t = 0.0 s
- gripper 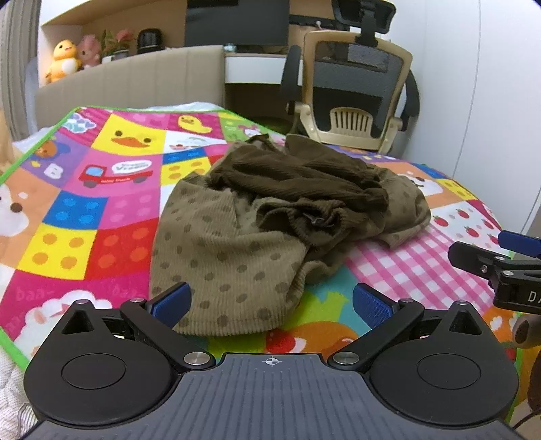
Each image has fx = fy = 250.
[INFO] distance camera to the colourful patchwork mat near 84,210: 32.1 centimeters.
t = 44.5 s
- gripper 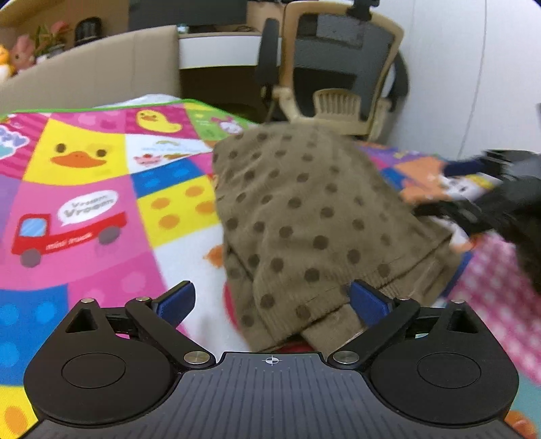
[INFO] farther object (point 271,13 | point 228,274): Point 271,13.
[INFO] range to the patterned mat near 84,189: 28.7 centimeters.
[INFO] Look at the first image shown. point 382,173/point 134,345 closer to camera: Point 134,345.
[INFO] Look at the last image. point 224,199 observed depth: 20.8 centimeters.
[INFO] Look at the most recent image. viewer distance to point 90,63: 72.8 centimeters.
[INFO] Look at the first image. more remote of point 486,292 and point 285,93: Point 285,93.
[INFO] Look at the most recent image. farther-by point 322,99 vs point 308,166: 66.0 centimeters.
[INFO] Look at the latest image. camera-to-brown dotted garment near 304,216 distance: 17.0 centimeters.
